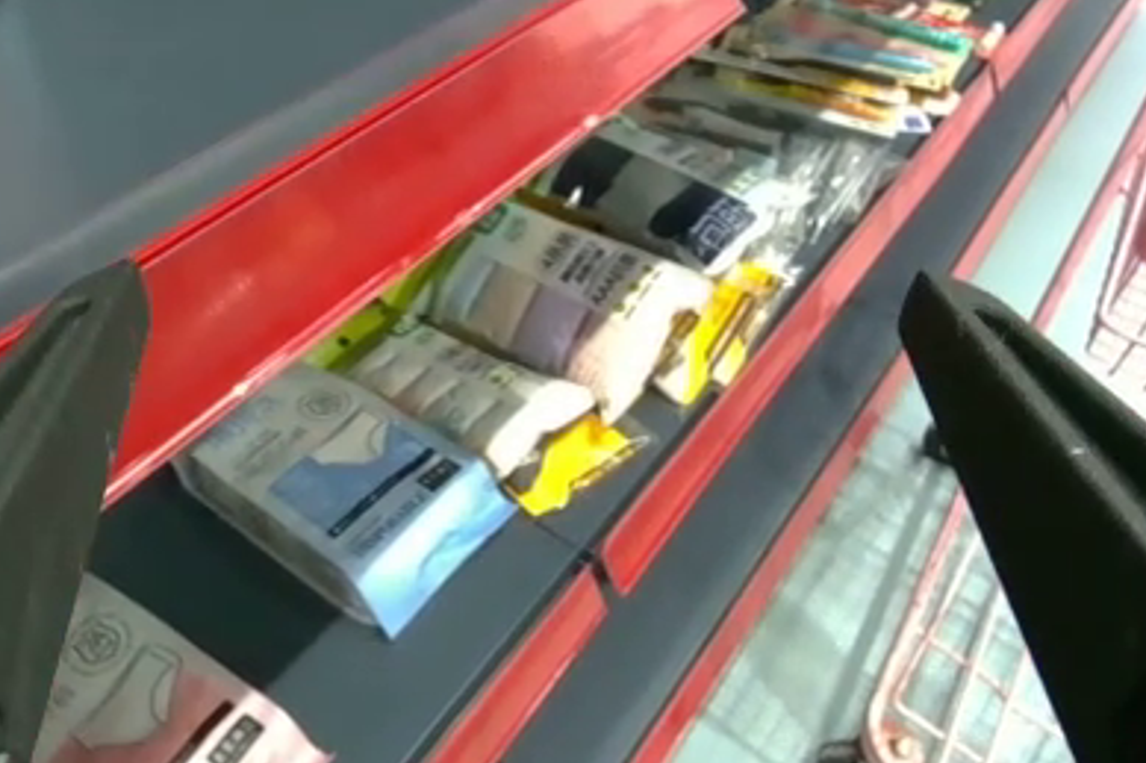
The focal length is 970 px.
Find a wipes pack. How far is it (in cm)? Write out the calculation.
Pixel: (346, 487)
Edges: (283, 565), (403, 415)
Size in the image = √((403 − 283)² + (565 − 415)²) = 192 px
Real size ≈ 12.4 cm
Distance = focal length × real size / size in the image = 970 × 12.4 / 192 = 62.6 cm
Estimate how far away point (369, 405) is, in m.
0.66
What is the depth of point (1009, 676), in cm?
109.1
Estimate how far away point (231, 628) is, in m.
0.59
